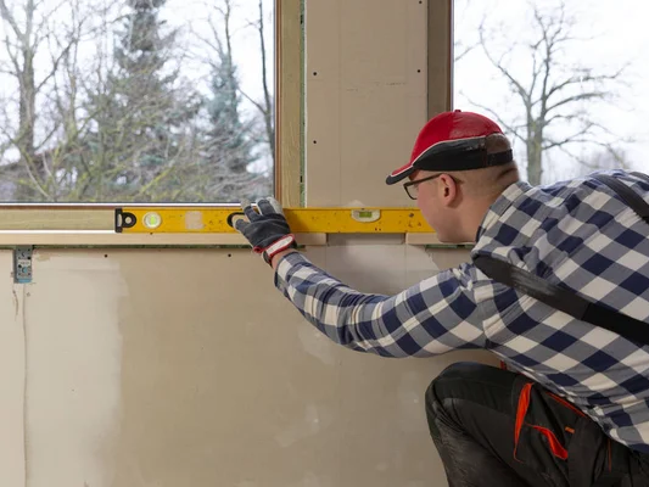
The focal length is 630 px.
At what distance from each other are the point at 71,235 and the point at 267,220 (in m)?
0.53

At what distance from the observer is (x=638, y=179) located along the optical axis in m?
1.20

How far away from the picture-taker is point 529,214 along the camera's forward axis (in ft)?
3.72

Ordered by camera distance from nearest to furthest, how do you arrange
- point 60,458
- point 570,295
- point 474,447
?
point 570,295, point 474,447, point 60,458

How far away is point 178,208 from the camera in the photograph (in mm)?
1676

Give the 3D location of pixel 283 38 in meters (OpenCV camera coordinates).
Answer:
(-0.12, -0.57, 1.77)

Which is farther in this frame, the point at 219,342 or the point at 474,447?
the point at 219,342

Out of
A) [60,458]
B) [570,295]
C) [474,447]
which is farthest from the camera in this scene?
[60,458]

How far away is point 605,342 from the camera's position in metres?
1.07

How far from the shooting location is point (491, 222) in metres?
1.16

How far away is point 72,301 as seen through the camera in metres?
1.70

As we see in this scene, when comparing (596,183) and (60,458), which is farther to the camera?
(60,458)

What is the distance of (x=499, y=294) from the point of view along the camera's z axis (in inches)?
43.4

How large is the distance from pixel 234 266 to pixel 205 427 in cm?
45

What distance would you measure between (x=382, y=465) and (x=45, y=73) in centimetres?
145

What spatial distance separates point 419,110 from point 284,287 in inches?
24.5

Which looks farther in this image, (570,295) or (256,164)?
(256,164)

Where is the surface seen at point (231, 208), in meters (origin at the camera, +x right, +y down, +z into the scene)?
(-0.24, -0.09, 1.68)

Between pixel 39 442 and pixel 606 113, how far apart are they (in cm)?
188

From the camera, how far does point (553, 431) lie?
130 cm

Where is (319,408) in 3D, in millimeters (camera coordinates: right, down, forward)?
(-13, 451, 1733)

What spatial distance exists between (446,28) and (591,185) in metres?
0.84

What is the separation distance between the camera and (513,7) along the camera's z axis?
73.4 inches
